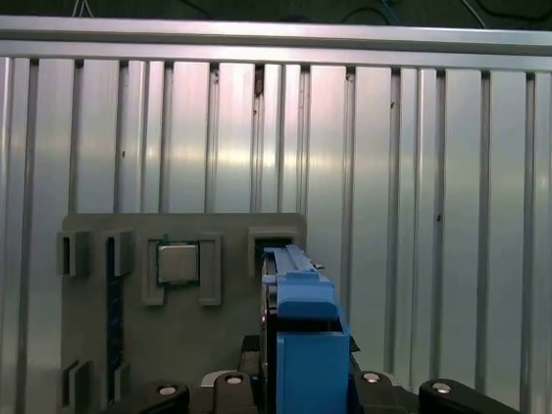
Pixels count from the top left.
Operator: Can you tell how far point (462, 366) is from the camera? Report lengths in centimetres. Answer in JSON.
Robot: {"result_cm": 33.9}
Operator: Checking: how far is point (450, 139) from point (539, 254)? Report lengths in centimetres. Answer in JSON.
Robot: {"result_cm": 12.7}
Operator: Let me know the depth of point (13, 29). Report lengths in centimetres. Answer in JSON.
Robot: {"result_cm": 33.4}
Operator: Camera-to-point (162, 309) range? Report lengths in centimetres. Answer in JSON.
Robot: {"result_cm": 32.7}
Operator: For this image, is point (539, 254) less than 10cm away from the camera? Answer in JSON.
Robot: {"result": false}
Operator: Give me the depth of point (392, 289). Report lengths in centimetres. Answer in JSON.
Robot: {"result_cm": 34.1}
